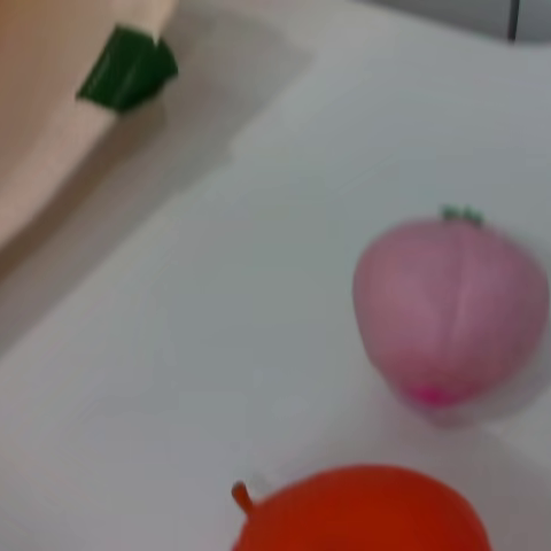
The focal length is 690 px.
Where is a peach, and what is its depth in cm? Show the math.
Position in the image: (451, 308)
Edge pixels: (387, 231), (509, 377)
Apparent span = sqrt((509 - 387)^2 + (377 - 231)^2) = 190 px
Physical span: about 6.3 cm
Distance = focal length * physical span / apparent span = 690 * 6.3 / 190 = 22.9 cm
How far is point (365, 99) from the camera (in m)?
0.336
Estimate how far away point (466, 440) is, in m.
0.243
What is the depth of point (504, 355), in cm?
22.5
